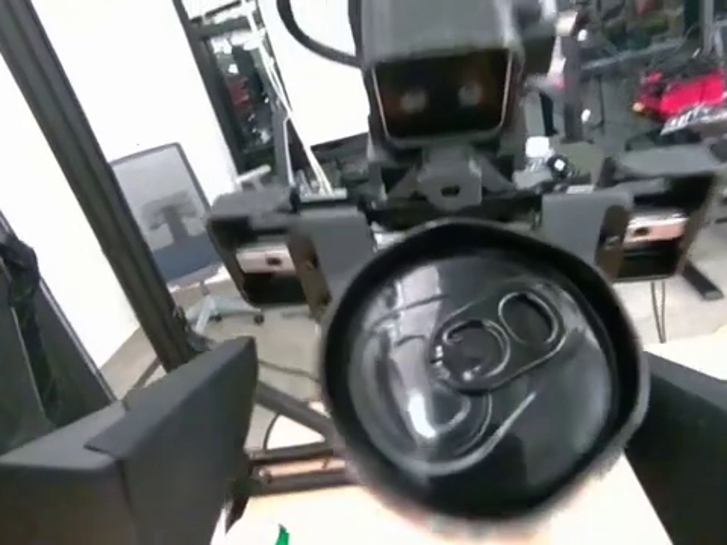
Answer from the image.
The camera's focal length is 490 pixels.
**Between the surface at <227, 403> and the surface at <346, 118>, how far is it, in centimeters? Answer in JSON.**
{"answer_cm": 312.9}

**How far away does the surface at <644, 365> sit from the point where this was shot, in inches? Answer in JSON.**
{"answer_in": 3.4}

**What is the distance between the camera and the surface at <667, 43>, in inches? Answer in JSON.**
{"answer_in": 113.8}

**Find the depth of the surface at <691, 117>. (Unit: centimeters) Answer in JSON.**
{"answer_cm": 207.7}

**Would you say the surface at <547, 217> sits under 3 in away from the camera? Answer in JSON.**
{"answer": false}

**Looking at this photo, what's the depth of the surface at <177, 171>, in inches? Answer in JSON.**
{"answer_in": 116.1}

